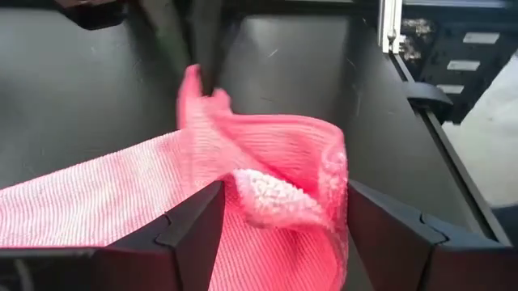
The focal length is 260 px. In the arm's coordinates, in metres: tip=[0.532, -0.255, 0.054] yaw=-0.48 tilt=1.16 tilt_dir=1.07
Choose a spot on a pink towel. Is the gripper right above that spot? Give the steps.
Pink towel: pixel (273, 154)
Going straight down, the gripper lands at: (285, 193)
Offset right in the image ≈ -0.004 m
Offset up in the image ≈ 0.026 m
Image right, in the arm's axes = (cos(yaw), sin(yaw)) = (cos(-0.48), sin(-0.48)) = (0.887, -0.462)
Image up, in the arm's axes = (-sin(yaw), cos(yaw)) = (0.462, 0.887)
Move = offset right · image right + offset up · image up = -0.004 · (0.887, -0.462) + 0.026 · (0.462, 0.887) = (0.008, 0.025) m
New position = tip + move = (0.532, -0.255) + (0.008, 0.025) = (0.540, -0.230) m
Length of the move = √(0.008² + 0.025²) = 0.026 m
Lined up (within 0.02 m)? 0.026 ≥ 0.02, so no
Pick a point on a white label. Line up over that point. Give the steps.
White label: pixel (475, 37)
Going straight down, the gripper lands at: (285, 193)
Offset right in the image ≈ 0.299 m
Offset up in the image ≈ 0.317 m
Image right, in the arm's axes = (cos(yaw), sin(yaw)) = (cos(-0.48), sin(-0.48)) = (0.887, -0.462)
Image up, in the arm's axes = (-sin(yaw), cos(yaw)) = (0.462, 0.887)
Move = offset right · image right + offset up · image up = 0.299 · (0.887, -0.462) + 0.317 · (0.462, 0.887) = (0.412, 0.143) m
New position = tip + move = (0.532, -0.255) + (0.412, 0.143) = (0.944, -0.112) m
Length of the move = √(0.412² + 0.143²) = 0.436 m
Lined up before moving (within 0.02 m)? 0.436 ≥ 0.02, so no
